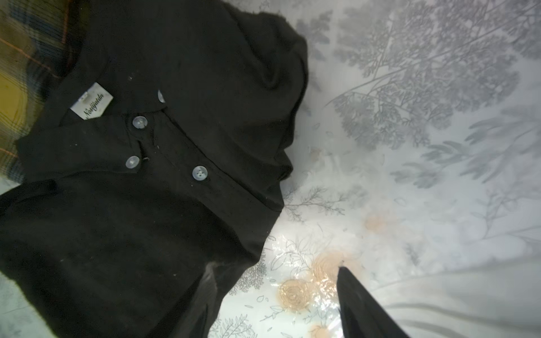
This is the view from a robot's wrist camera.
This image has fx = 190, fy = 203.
Could you estimate how far the white size label is from the camera?
a) 0.046 metres
b) 0.070 metres
c) 0.107 metres
d) 0.164 metres
d) 0.164 metres
Looking at the white size label, how wide is it?
a) 0.015 metres
b) 0.058 metres
c) 0.030 metres
d) 0.114 metres
c) 0.030 metres
